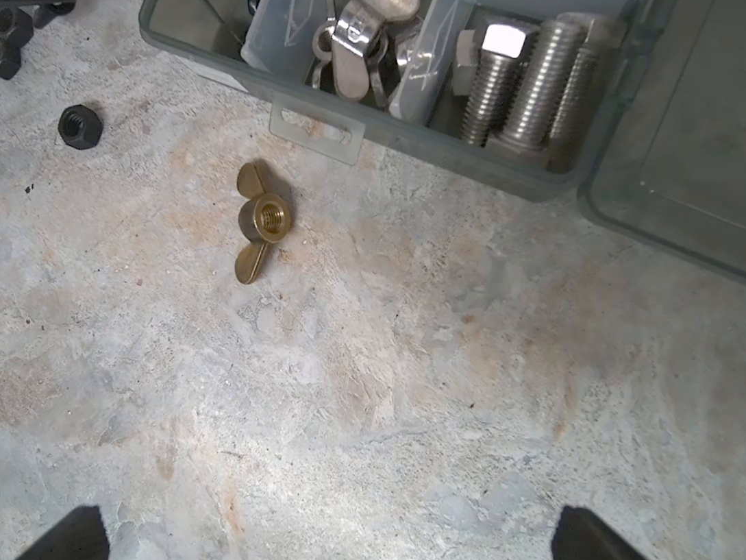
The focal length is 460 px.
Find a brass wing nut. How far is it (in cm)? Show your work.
Location: (264, 214)
Opposite edges: (238, 222), (292, 223)
Size in the image = sqrt((292 - 238)**2 + (223 - 222)**2) = 54 px
Real size ~ 2.6 cm
Distance from the camera = focal length * real size / size in the image = 460 * 2.6 / 54 = 22.1 cm
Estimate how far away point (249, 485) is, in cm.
23.6
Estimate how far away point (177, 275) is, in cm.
25.6
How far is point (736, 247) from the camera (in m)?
0.18
